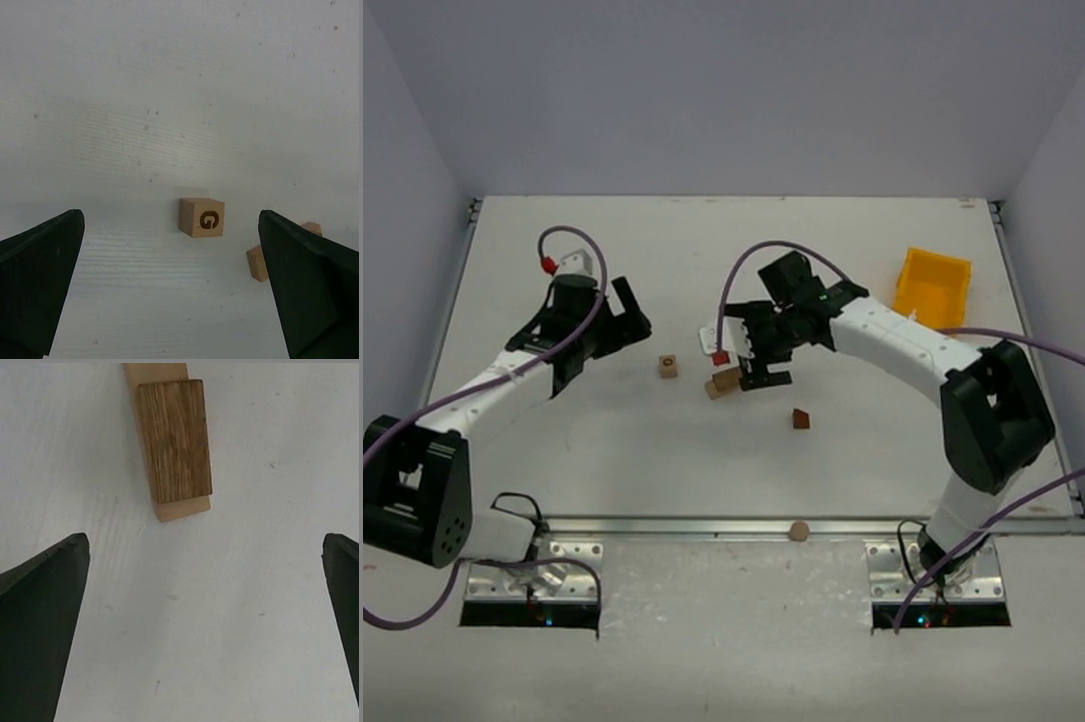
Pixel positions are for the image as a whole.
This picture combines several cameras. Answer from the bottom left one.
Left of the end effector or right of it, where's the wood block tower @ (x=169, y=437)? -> That's left.
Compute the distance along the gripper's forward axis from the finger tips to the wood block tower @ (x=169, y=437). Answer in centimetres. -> 7.1 cm ahead.
